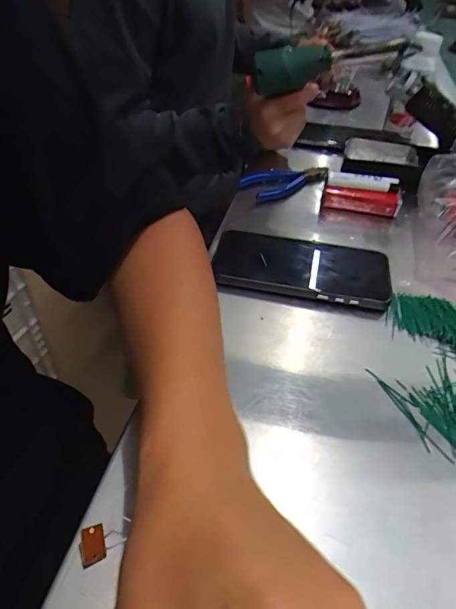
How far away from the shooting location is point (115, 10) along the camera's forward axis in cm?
53.4

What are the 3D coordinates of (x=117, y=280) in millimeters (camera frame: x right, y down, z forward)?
(-80, -18, 310)

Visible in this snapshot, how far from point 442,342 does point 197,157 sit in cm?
45.2

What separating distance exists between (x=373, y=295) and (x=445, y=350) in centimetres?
7.2

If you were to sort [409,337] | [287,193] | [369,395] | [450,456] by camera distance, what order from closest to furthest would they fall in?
[450,456] < [369,395] < [409,337] < [287,193]

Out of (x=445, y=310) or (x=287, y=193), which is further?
(x=287, y=193)

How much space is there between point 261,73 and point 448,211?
264 millimetres

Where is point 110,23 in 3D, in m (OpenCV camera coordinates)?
(-0.148, -0.354, 0.542)

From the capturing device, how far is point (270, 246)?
0.428m

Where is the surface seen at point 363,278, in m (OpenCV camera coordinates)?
(0.125, -0.024, 0.397)

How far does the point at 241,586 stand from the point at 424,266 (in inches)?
15.98

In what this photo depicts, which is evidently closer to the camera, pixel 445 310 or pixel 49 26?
pixel 49 26

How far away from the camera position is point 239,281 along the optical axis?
38.9 cm

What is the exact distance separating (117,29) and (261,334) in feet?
1.480

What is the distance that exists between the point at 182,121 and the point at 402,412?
1.735 feet

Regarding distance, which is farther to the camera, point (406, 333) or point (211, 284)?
point (406, 333)

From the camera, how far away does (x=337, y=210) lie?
50.8 centimetres

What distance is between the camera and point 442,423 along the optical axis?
0.297 m

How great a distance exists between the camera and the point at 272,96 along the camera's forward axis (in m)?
0.515

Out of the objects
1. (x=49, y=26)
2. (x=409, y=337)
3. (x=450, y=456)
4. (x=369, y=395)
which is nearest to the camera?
(x=49, y=26)

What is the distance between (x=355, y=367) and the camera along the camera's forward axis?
1.092 ft

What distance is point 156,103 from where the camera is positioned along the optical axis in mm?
677

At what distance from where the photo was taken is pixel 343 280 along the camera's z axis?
393mm
